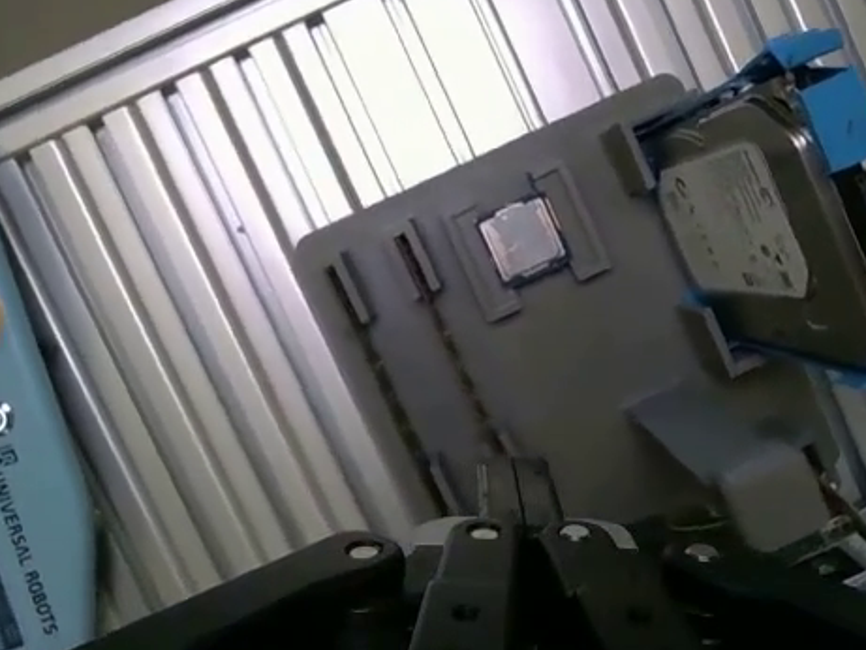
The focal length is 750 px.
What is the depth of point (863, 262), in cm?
21.9
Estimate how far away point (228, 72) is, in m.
0.362
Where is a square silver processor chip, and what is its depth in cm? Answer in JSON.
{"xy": [523, 239], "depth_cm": 35.0}
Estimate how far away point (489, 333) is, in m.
0.362
